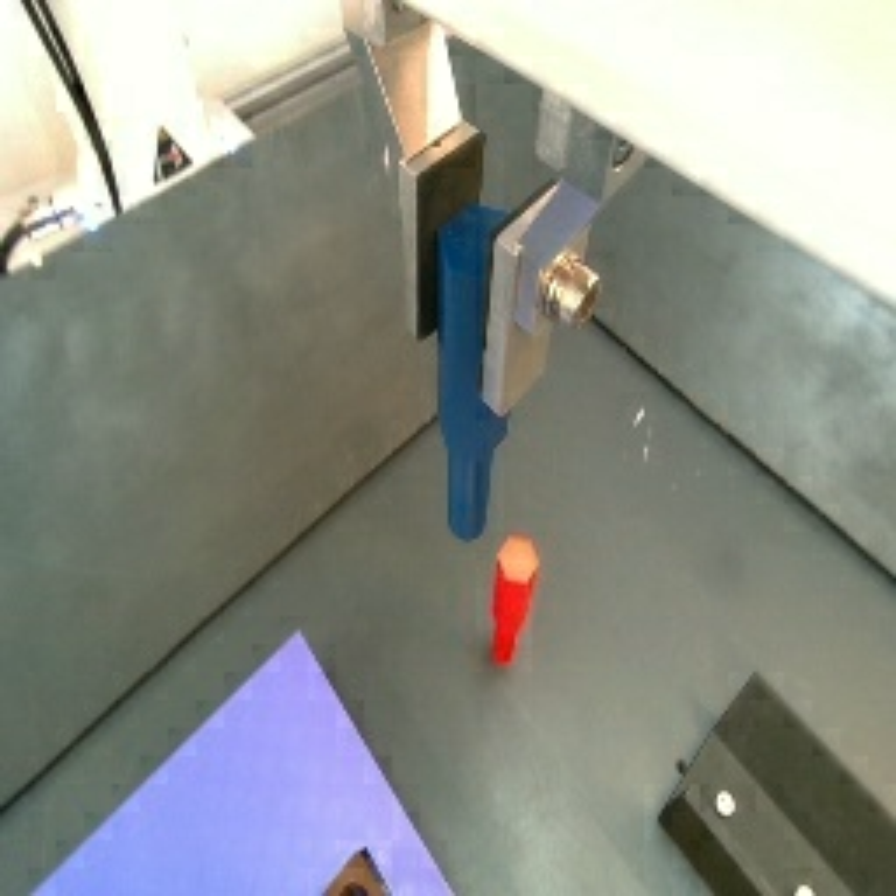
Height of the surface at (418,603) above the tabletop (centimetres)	0
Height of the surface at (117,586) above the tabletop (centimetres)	4
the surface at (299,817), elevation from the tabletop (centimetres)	5
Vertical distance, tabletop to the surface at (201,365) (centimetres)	10
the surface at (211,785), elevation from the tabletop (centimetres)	5
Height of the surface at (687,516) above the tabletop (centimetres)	0
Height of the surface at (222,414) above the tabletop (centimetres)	7
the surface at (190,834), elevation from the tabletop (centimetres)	5
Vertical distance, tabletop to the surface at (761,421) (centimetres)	2
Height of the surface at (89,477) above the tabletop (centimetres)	9
